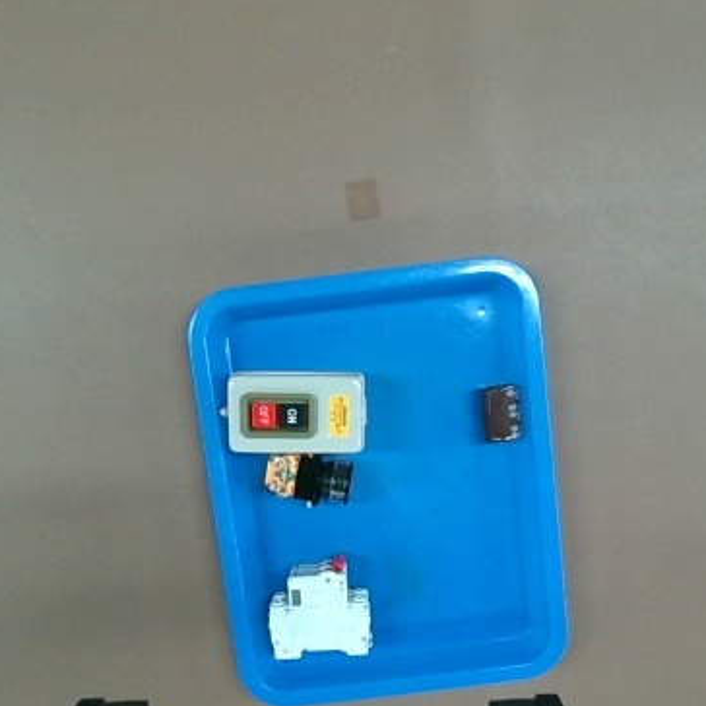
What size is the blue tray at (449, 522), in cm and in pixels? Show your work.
True span ~ 32.8 cm
Opposite edges: (357, 275), (408, 690)
Span in the image = sqrt((408 - 357)**2 + (690 - 275)**2) = 418 px
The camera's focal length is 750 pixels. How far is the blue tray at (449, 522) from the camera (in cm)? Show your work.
Distance = focal length * true span / span in the image = 750 * 32.8 / 418 = 58.9 cm
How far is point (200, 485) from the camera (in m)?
0.607
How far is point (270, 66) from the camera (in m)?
0.559
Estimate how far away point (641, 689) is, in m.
0.636
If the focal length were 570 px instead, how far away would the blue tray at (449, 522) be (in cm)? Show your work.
Distance = focal length * true span / span in the image = 570 * 32.8 / 418 = 44.7 cm
